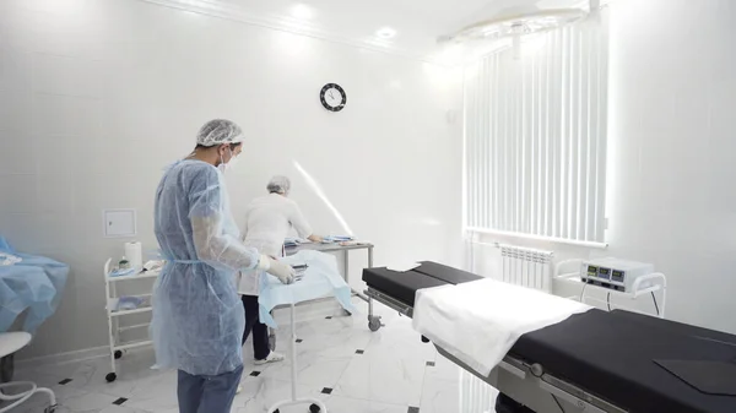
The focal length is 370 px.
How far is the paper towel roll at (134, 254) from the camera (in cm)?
278.1
